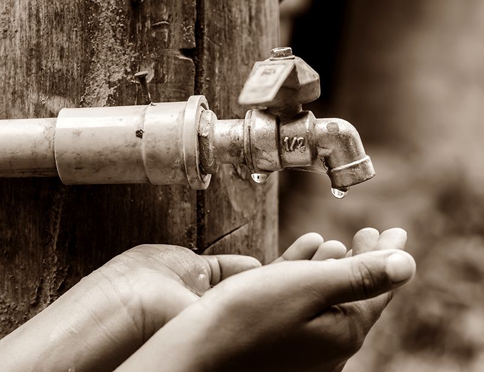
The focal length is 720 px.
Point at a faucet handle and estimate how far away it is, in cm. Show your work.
Pixel: (281, 82)
Opposite edges: (242, 89), (319, 75)
Apparent size = sqrt((319 - 242)^2 + (89 - 75)^2) = 78 px
Actual size: about 4.0 cm
Depth = focal length * actual size / apparent size = 720 * 4.0 / 78 = 36.9 cm
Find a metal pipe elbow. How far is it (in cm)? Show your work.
Pixel: (342, 153)
Opposite edges: (324, 119), (359, 183)
Apparent size = sqrt((359 - 324)^2 + (183 - 119)^2) = 73 px
Actual size: about 3.9 cm
Depth = focal length * actual size / apparent size = 720 * 3.9 / 73 = 38.5 cm
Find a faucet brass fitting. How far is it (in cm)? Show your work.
Pixel: (285, 128)
Opposite edges: (202, 113), (368, 156)
Apparent size = sqrt((368 - 202)^2 + (156 - 113)^2) = 171 px
Actual size: about 9.1 cm
Depth = focal length * actual size / apparent size = 720 * 9.1 / 171 = 38.3 cm
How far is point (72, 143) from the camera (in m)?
0.388
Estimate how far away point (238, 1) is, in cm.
47.2
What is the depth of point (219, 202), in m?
0.467
